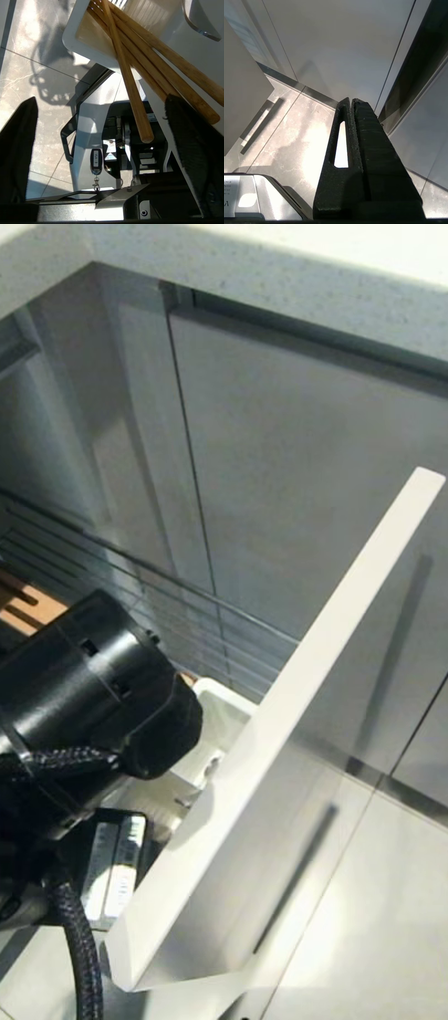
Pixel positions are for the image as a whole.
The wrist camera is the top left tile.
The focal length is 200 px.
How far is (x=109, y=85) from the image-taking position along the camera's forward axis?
1.980 ft

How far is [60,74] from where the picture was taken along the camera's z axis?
0.801m

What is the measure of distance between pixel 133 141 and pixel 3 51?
582 mm

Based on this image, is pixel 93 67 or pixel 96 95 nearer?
pixel 96 95

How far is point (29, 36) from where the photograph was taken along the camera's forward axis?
0.742m

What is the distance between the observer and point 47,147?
3.207 feet

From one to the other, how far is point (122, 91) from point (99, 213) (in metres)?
0.357

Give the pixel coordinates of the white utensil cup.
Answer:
[72,37]

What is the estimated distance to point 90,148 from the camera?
670mm

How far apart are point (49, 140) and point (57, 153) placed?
0.085m

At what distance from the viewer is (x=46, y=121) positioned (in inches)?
35.57

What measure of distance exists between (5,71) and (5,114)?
0.205 metres

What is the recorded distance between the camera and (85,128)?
0.636m

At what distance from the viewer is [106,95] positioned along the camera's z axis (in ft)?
2.040

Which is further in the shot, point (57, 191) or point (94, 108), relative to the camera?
point (57, 191)

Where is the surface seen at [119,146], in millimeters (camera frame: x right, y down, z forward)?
(22, 123, 723)

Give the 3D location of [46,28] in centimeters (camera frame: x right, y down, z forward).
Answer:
(-24.4, -31.2, 72.9)

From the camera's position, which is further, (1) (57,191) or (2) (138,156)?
(1) (57,191)
